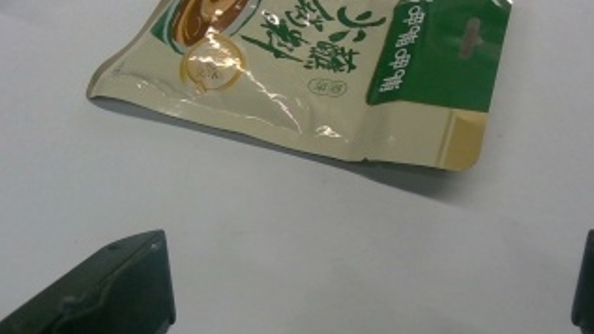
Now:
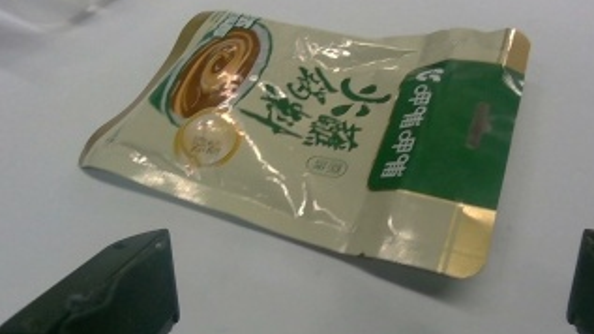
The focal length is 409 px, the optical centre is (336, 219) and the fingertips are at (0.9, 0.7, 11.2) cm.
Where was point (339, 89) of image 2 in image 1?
[335, 17]
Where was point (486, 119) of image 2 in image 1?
[477, 32]
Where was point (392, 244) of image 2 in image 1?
[392, 149]
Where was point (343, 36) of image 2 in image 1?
out of view
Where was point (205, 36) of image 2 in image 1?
out of view
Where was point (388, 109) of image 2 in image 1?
[384, 31]
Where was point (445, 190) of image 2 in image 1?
[440, 98]
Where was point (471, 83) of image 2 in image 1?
[462, 1]
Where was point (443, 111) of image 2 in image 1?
[436, 28]
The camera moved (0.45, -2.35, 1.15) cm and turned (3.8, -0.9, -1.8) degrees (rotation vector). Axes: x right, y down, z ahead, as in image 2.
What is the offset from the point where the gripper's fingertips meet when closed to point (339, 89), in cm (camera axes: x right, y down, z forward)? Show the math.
Match in image 1: (335, 17)
Lens distortion: small
With the camera's turn undone = (335, 17) rotated by (-3.8, 0.9, 1.8) degrees = (347, 50)
Disparity in y = 50 - 89 = -39 px
Pixels from centre = 50 - 219 = -169 px
Depth = (focal length · move down - pixels from centre · move ahead) / disparity = (409 · (-2.35) - (-169) · 1.15) / (-39) = (-961.15 - (-194.35)) / (-39) = -766.8 / (-39) = 19.7 cm
Right of the camera = (x - centre x) · depth / focal length = (339 - 336) · 19.7 / 409 = 0.1 cm
Down from the camera = (y - centre y) · depth / focal length = (89 - 219) · 19.7 / 409 = -6.3 cm
Offset = (right, down, depth) - fingertips = (0.1, -6.3, 19.7) - (0.9, 0.7, 11.2) = (-0.8, -7.0, 8.5) cm
Between the fingers? no
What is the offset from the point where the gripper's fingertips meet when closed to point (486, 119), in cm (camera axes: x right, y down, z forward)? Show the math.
Match in image 1: (477, 32)
Lens distortion: small
With the camera's turn undone = (477, 32) rotated by (-3.8, 0.9, 1.8) degrees = (486, 67)
Disparity in y = 67 - 119 = -52 px
Pixels from centre = 67 - 219 = -152 px
Depth = (focal length · move down - pixels from centre · move ahead) / disparity = (409 · (-2.35) - (-152) · 1.15) / (-52) = (-961.15 - (-174.8)) / (-52) = -786.35 / (-52) = 15.1 cm
Right of the camera = (x - centre x) · depth / focal length = (486 - 336) · 15.1 / 409 = 5.5 cm
Down from the camera = (y - centre y) · depth / focal length = (119 - 219) · 15.1 / 409 = -3.7 cm
Offset = (right, down, depth) - fingertips = (5.5, -3.7, 15.1) - (0.9, 0.7, 11.2) = (4.6, -4.4, 3.9) cm
Between the fingers? no
